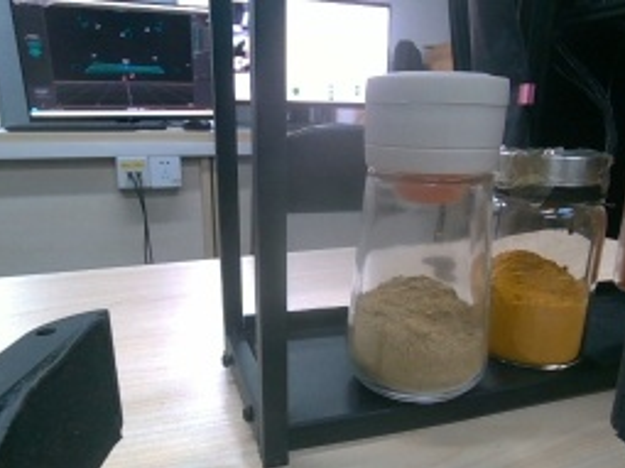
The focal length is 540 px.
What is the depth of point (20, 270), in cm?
149.7
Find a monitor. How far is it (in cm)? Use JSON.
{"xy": [106, 62], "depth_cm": 172.4}
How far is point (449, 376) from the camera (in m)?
0.26
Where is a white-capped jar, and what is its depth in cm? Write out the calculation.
Pixel: (435, 116)
Opposite edges: (410, 401), (440, 72)
Span in the image = sqrt((440 - 410)^2 + (401 - 72)^2) = 330 px
Physical span: about 15.1 cm
Depth = focal length * physical span / span in the image = 540 * 15.1 / 330 = 24.7 cm
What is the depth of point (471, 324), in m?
0.26
